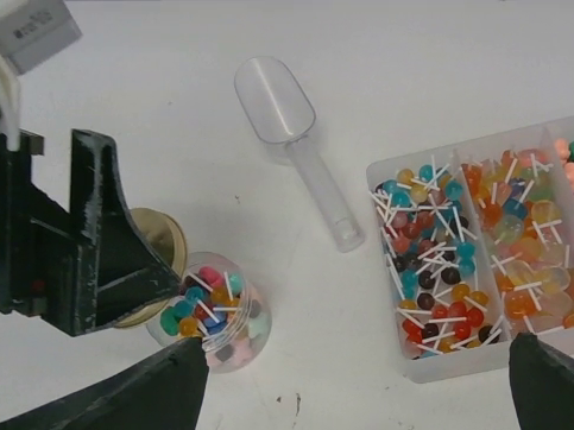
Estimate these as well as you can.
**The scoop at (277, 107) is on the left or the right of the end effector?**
Left.

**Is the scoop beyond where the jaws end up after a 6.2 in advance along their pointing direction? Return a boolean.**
True

